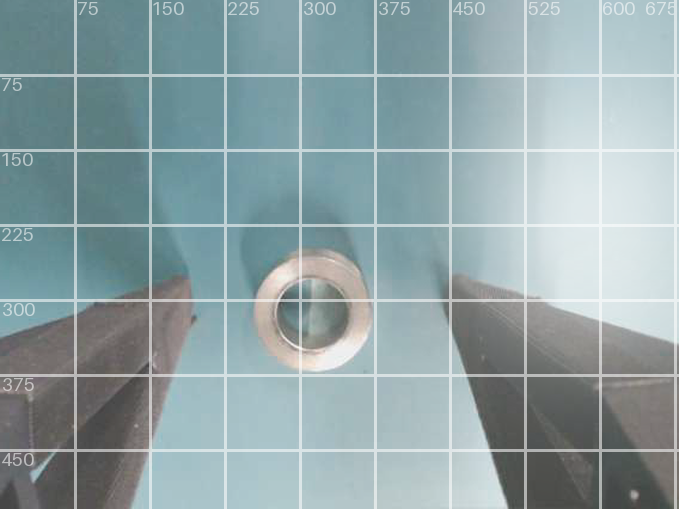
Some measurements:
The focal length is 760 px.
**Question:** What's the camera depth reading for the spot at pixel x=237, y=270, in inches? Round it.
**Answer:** 6

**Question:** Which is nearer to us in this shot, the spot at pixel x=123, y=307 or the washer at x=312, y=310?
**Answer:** spot at pixel x=123, y=307

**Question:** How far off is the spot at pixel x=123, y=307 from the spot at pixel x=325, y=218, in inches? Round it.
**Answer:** 2

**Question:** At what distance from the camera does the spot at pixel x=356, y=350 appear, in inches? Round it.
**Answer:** 6

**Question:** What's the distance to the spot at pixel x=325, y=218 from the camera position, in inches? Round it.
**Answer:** 6

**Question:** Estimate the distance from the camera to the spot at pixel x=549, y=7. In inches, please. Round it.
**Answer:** 6

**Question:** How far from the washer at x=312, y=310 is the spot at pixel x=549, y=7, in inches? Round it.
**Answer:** 3

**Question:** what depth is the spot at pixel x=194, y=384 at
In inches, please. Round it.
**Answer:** 6

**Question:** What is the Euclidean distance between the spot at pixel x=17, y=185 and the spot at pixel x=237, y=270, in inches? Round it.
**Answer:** 2

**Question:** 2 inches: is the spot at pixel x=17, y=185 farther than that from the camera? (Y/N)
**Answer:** Y

